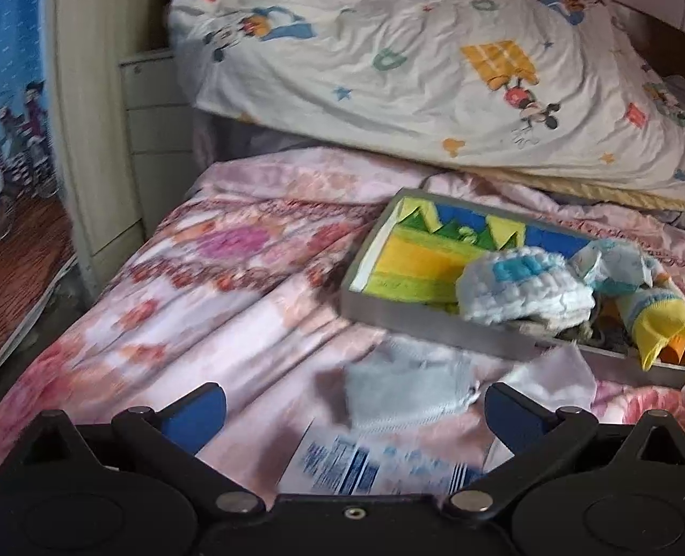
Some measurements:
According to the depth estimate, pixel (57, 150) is seven hundred fifty-two millimetres from the camera.
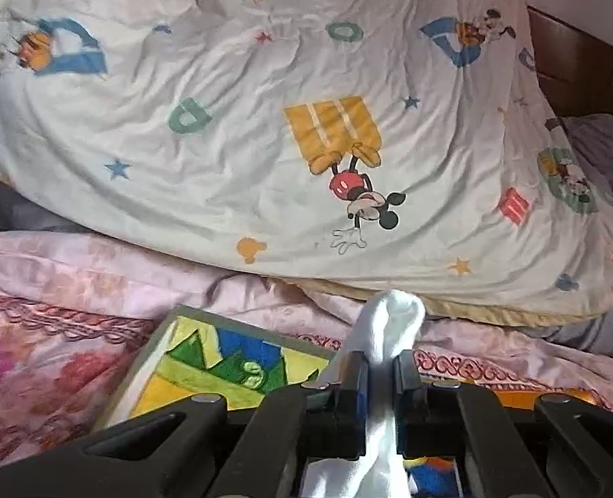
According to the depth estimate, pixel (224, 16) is six hundred fifty millimetres from the camera.
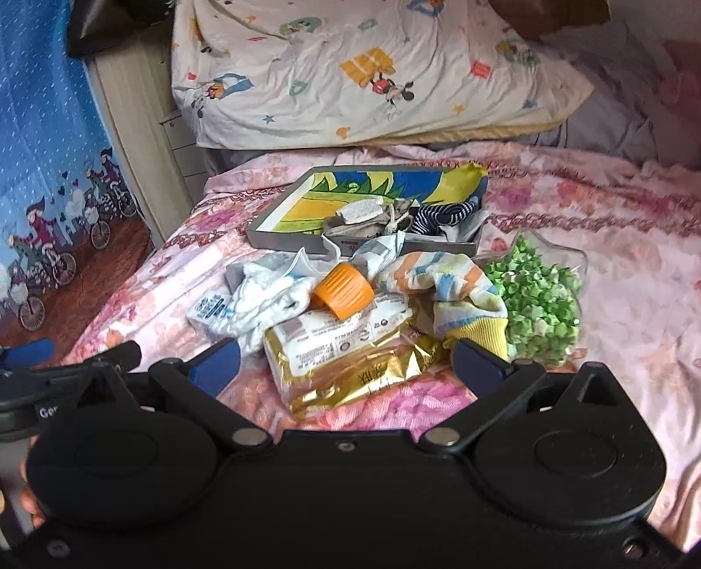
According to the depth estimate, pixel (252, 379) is three hundred sixteen millimetres from the camera.
